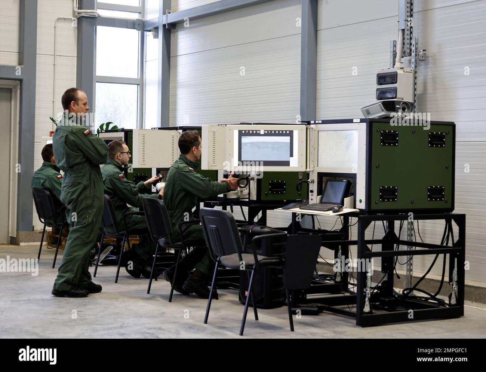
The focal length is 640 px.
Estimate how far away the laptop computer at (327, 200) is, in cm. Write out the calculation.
Edges: (299, 208), (350, 181)
Actual size ≈ 42.9 cm
Size in the image = sqrt((350 - 299)^2 + (208 - 181)^2) = 58 px
Depth = focal length * actual size / size in the image = 640 * 42.9 / 58 = 473.4 cm
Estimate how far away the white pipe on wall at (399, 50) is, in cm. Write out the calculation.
Edges: (401, 29), (398, 67)
Actual size ≈ 36.3 cm
Size in the image = sqrt((401 - 398)^2 + (67 - 29)^2) = 38 px
Depth = focal length * actual size / size in the image = 640 * 36.3 / 38 = 611.4 cm
